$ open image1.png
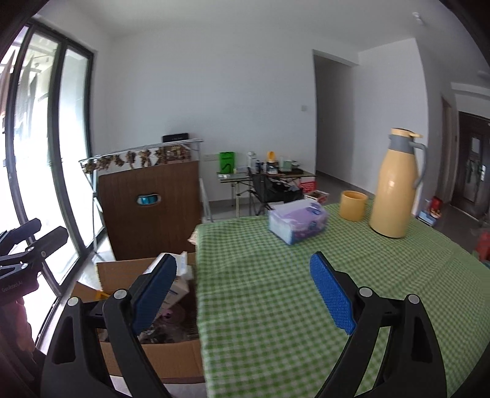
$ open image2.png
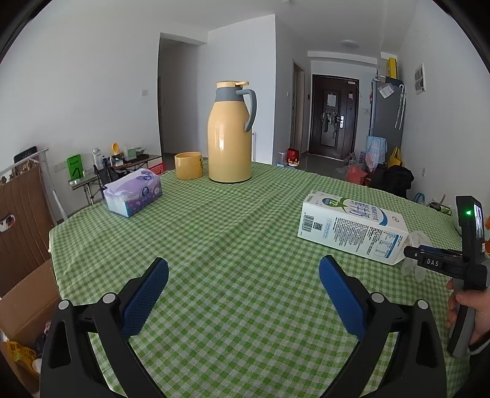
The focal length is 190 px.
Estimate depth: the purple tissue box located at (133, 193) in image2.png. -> Roughly 15.0 in from the viewpoint.
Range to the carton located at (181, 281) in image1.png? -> I'd estimate 12.7 in.
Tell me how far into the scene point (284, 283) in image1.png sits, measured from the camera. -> 12.7 in, roughly.
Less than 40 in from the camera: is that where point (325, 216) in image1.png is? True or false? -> True
